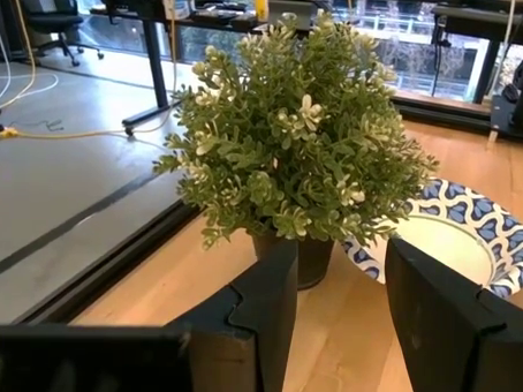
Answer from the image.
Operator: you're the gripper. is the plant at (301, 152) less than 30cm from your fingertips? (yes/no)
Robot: Yes
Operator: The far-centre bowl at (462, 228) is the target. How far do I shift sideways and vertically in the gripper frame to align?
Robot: Right by 16.3cm / down by 13.1cm
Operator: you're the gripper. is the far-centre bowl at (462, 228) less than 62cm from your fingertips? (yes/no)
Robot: Yes
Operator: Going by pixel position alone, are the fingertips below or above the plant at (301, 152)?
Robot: Below
